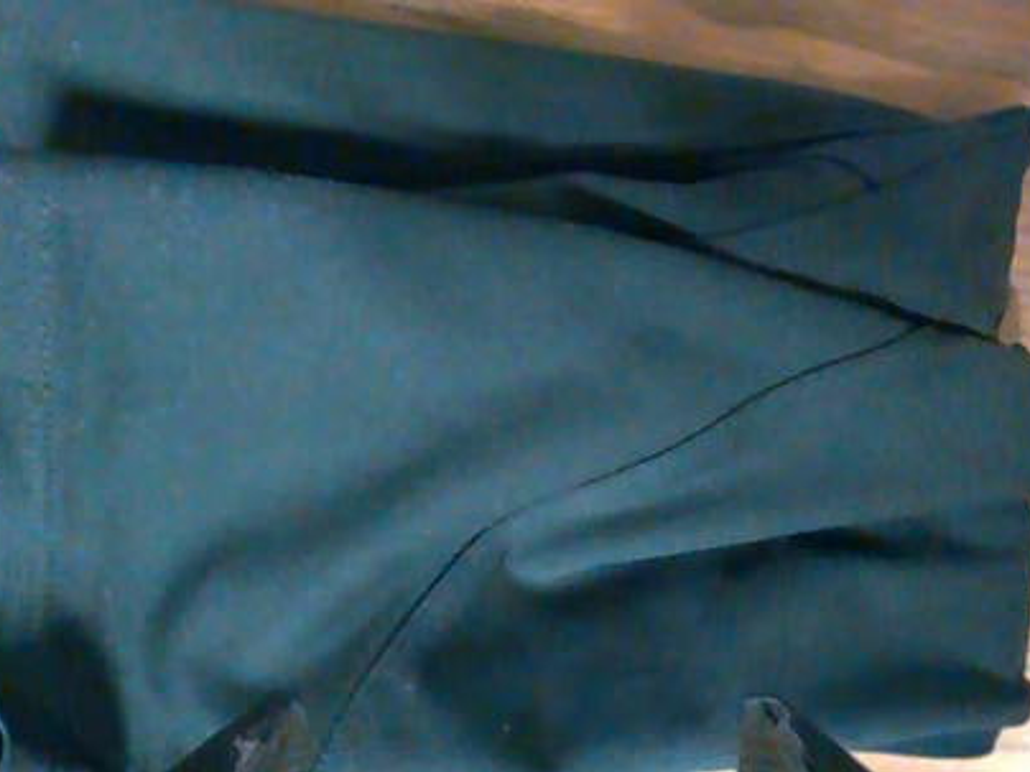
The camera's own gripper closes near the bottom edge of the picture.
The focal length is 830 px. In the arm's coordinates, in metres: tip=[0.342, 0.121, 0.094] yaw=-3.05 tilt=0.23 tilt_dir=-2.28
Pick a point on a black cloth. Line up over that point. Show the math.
Black cloth: pixel (406, 378)
Going straight down, the gripper lands at: (459, 505)
Offset right in the image ≈ -0.010 m
Offset up in the image ≈ 0.029 m
Image right, in the arm's axes = (cos(yaw), sin(yaw)) = (cos(-3.05), sin(-3.05)) = (-0.996, -0.091)
Image up, in the arm's axes = (-sin(yaw), cos(yaw)) = (0.091, -0.996)
Move = offset right · image right + offset up · image up = -0.010 · (-0.996, -0.091) + 0.029 · (0.091, -0.996) = (0.013, -0.028) m
Goal = tip + move = (0.342, 0.121) + (0.013, -0.028) = (0.355, 0.093) m
Distance to move = √(0.013² + (-0.028)²) = 0.031 m
Already lined up (within 0.02 m)? 0.031 ≥ 0.02, so no
